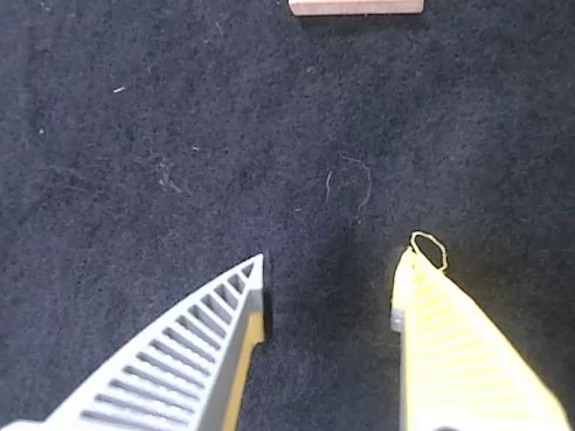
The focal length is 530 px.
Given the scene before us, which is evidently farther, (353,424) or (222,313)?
(353,424)

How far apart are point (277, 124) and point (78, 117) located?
59mm

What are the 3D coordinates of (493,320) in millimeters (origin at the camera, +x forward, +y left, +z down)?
(126, -50, 25)

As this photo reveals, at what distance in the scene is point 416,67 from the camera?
0.442 feet

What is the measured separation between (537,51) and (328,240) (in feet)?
0.231

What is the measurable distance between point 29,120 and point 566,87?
0.482ft

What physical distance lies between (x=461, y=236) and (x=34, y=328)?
0.118 m

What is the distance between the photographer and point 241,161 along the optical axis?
14.3 centimetres

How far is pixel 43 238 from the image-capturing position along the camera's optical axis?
153mm

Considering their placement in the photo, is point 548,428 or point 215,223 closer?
point 548,428

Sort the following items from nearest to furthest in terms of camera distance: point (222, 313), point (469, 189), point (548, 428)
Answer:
point (548, 428)
point (222, 313)
point (469, 189)

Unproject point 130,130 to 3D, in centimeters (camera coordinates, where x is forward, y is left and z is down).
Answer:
(15.0, 4.4, -2.4)

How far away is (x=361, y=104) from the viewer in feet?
0.449

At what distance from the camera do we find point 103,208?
5.90 inches

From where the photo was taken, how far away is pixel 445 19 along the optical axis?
0.134 metres

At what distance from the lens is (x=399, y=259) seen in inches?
5.19

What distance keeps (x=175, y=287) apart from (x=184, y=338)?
4.4cm

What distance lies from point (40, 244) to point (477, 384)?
4.85 inches

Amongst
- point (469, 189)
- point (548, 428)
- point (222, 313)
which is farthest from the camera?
point (469, 189)

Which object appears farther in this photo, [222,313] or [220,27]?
[220,27]

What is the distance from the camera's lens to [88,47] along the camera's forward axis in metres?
0.155

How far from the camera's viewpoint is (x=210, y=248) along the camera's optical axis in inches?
5.61

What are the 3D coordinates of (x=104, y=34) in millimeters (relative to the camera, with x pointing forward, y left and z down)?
(154, 53, -53)
